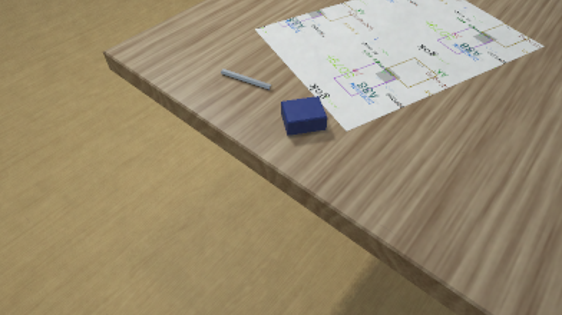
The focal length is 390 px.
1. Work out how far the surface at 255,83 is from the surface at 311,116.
0.090 metres
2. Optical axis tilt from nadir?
39 deg
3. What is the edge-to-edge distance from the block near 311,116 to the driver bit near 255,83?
0.038 metres
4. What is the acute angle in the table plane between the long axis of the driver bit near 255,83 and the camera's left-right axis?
27 deg
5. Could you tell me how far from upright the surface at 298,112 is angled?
89 deg
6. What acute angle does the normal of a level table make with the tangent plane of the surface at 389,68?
90 deg
